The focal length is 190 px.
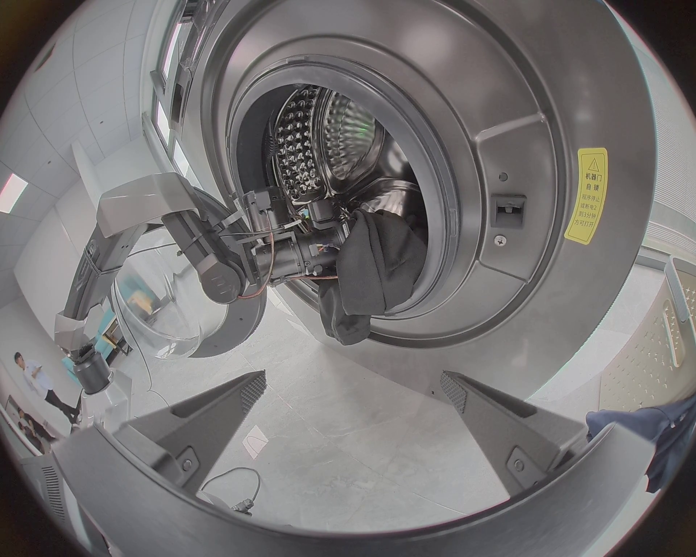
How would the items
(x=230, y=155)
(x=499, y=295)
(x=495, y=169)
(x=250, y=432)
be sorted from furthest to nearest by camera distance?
(x=250, y=432), (x=230, y=155), (x=499, y=295), (x=495, y=169)

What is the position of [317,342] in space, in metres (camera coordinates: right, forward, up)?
(-0.115, 0.667, -0.235)

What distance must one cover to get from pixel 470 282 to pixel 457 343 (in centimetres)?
9.4

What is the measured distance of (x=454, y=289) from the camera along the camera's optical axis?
15.5 cm

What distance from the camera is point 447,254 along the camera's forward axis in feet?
0.45

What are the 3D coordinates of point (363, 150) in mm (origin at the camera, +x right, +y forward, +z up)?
(35, 390, 300)

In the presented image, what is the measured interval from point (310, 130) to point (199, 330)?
51.9 centimetres

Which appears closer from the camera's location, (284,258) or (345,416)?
(284,258)

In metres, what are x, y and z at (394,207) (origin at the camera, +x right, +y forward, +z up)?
(0.117, 0.451, 0.177)

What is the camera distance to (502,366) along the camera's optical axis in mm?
170

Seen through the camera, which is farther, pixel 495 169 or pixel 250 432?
pixel 250 432

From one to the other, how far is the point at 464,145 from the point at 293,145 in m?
0.46

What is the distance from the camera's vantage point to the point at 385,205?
0.47 metres

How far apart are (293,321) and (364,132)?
2.408ft

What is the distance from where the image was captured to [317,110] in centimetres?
36.2

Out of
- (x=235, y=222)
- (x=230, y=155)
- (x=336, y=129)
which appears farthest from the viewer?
(x=336, y=129)

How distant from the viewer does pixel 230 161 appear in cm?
21.2

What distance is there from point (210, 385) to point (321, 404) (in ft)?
1.95

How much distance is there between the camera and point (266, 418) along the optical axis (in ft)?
1.59

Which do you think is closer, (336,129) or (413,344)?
(413,344)

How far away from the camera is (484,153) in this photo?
7.8cm

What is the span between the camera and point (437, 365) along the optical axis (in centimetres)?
25.8

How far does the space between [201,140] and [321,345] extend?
2.146ft
